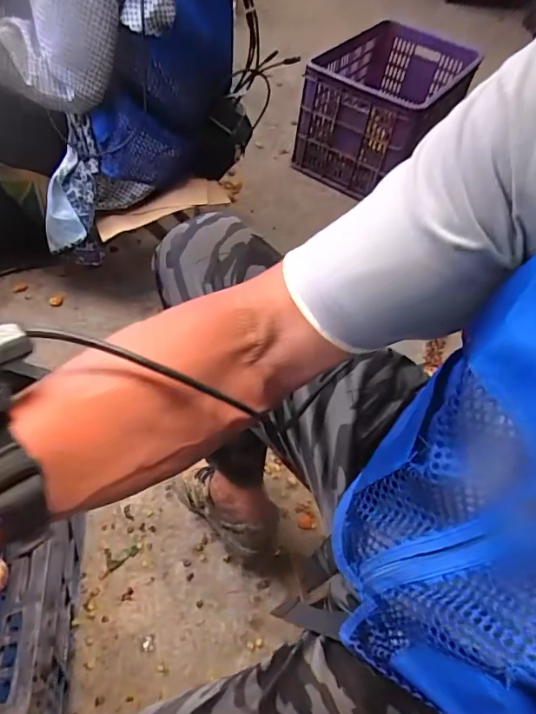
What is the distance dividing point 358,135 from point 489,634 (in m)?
1.495

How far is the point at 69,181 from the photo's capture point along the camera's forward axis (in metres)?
0.897

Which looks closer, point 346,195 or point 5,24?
point 5,24

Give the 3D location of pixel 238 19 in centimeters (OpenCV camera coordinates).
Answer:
(-5.9, -66.9, 98.0)

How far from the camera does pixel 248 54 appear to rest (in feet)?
3.390

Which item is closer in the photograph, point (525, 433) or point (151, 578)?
point (525, 433)

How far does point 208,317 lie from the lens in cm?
29.1

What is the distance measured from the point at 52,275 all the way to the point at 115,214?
31.2 centimetres

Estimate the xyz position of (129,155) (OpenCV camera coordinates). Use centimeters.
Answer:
(-26.2, -38.2, 92.8)

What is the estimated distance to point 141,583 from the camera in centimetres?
75.7

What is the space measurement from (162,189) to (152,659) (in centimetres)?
84.4

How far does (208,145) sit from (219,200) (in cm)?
11.1

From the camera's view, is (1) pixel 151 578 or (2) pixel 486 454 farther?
(1) pixel 151 578

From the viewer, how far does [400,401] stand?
0.501 metres

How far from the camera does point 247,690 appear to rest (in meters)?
0.348

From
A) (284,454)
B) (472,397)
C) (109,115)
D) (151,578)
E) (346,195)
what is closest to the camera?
(472,397)

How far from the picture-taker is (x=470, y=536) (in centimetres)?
29.8

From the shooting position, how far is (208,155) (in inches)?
40.99

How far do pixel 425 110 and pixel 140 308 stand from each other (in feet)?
3.139

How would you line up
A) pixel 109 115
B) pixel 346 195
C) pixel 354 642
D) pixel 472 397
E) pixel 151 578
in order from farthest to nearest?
pixel 346 195 > pixel 109 115 > pixel 151 578 > pixel 354 642 > pixel 472 397

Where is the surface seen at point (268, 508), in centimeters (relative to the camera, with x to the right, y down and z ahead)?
(0.1, 22.0, 70.7)

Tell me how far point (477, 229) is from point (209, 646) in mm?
700

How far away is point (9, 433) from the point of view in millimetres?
215
